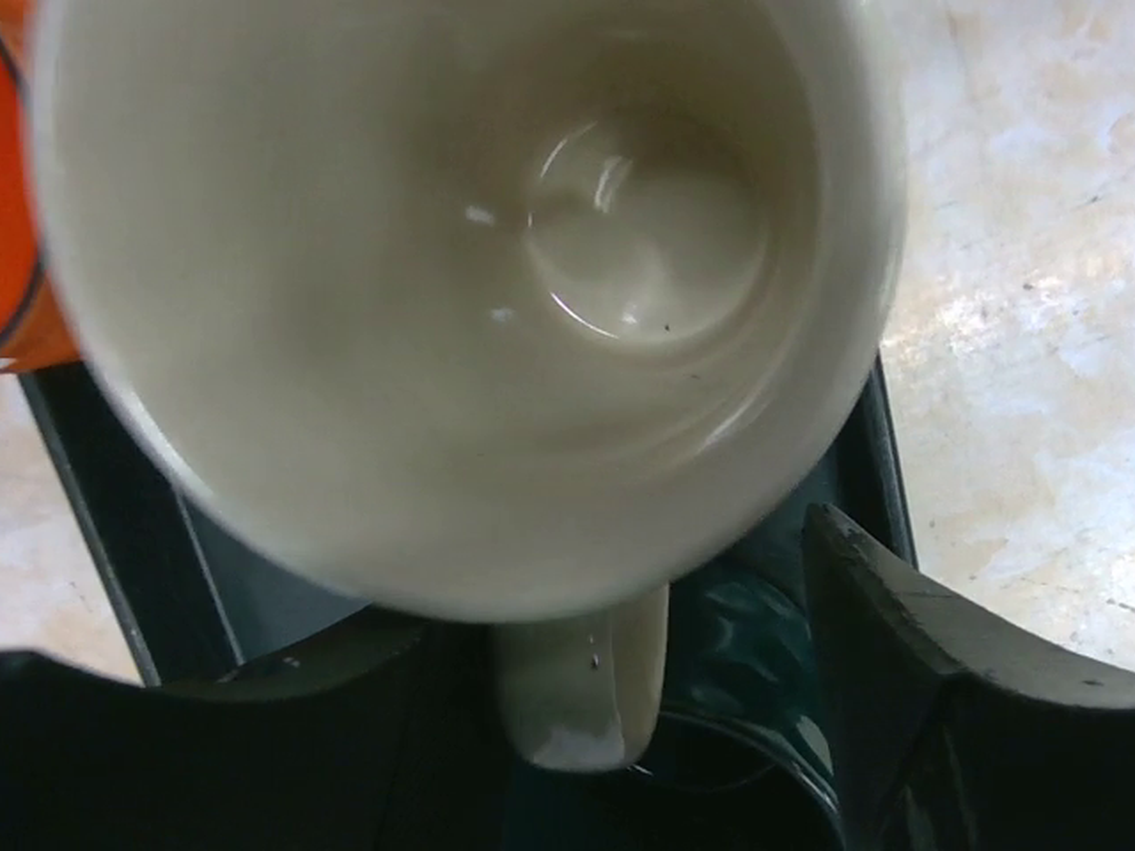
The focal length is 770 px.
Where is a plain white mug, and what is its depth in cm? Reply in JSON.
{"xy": [476, 240], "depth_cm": 17.6}
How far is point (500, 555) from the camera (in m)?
0.09
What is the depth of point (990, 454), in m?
0.21
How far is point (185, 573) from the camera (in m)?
0.25
